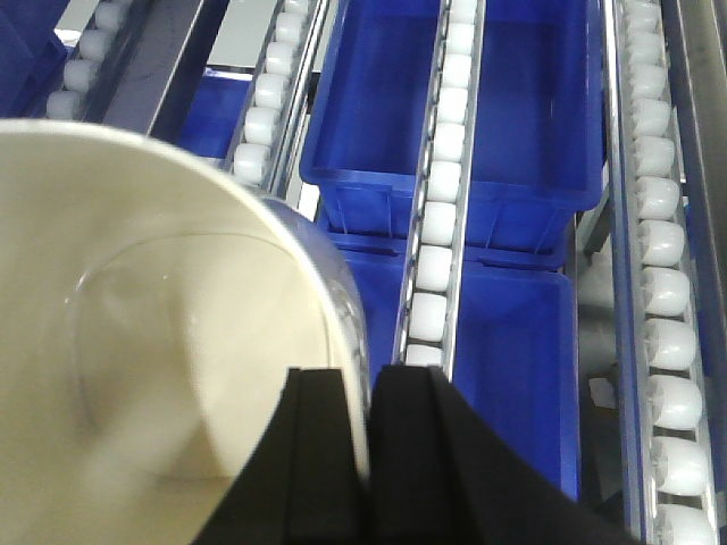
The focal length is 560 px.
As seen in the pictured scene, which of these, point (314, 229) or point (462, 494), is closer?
point (462, 494)

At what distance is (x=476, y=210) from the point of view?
0.710 m

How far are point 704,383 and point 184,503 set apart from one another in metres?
0.345

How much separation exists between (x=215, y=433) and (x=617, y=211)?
1.139 ft

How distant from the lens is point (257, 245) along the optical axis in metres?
0.172

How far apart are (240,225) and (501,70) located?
891 mm

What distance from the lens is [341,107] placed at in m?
0.849

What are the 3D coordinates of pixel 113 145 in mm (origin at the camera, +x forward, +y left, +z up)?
(113, 50, 21)

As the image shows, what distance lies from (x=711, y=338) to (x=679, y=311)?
3.4 cm

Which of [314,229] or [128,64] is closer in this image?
[314,229]

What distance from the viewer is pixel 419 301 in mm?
371

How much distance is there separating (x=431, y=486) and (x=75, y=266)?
12.7cm

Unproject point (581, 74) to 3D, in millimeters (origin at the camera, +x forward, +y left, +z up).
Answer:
(783, -302, 246)

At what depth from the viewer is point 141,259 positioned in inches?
6.79

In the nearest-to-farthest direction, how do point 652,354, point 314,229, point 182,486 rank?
point 314,229
point 182,486
point 652,354

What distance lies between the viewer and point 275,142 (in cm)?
43.4

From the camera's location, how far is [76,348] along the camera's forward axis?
168mm

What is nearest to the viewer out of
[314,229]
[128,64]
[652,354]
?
[314,229]

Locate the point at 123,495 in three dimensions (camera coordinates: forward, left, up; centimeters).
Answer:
(16.0, 6.8, -6.9)

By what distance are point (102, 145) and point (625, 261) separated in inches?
14.43

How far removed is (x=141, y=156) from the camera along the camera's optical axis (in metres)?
0.120

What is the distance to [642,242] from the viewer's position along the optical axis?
15.39 inches

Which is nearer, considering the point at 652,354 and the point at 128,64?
the point at 652,354
